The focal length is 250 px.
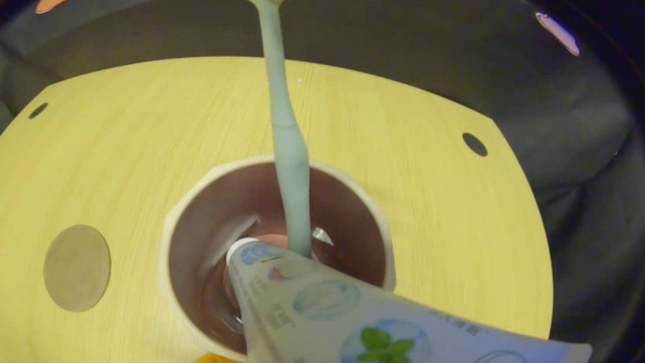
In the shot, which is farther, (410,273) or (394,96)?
(394,96)

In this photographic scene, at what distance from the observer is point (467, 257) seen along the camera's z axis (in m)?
0.230

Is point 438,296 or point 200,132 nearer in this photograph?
point 438,296

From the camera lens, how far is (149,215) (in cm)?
17.8

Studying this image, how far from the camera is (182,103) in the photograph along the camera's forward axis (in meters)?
0.275

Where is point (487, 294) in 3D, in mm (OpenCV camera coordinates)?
(197, 129, 209)

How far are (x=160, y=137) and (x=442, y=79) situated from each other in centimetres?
48.9

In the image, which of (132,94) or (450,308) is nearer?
(450,308)

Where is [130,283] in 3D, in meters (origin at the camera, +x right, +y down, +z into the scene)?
(-0.154, 0.088, 0.138)

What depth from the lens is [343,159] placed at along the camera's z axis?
26.7 centimetres

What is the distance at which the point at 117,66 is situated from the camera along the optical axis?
0.322 m

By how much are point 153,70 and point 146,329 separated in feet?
1.443

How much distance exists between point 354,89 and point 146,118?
0.984 feet

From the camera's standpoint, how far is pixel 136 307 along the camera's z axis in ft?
0.422

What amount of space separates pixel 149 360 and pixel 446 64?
61.5cm

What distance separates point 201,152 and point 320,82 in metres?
0.229

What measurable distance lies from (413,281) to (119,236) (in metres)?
0.271

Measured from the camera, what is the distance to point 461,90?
0.424 metres

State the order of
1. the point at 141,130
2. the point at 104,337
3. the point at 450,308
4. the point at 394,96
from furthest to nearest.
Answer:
1. the point at 394,96
2. the point at 141,130
3. the point at 450,308
4. the point at 104,337

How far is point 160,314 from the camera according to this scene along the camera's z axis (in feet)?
0.433

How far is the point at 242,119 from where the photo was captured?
0.900 feet

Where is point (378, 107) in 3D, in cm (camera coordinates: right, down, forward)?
(8.5, -12.5, 34.8)

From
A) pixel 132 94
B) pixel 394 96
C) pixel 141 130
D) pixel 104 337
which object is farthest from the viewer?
pixel 394 96
